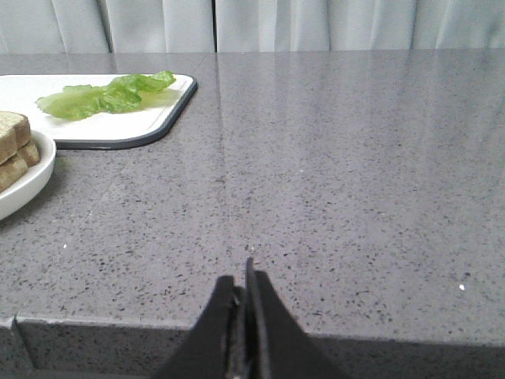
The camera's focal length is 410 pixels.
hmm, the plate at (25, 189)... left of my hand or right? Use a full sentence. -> Relative to the end effector, the plate at (25, 189) falls on the left.
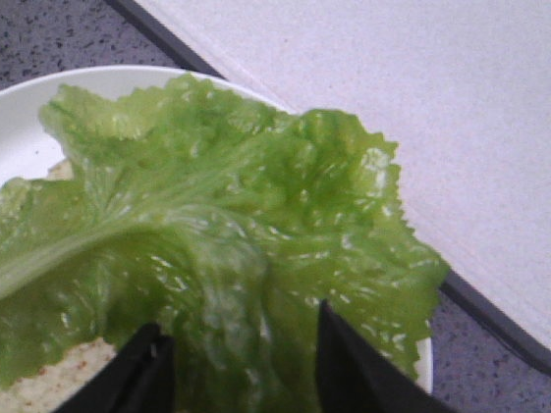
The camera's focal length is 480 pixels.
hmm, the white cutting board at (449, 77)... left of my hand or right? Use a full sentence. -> Relative to the end effector, the white cutting board at (449, 77) falls on the right.
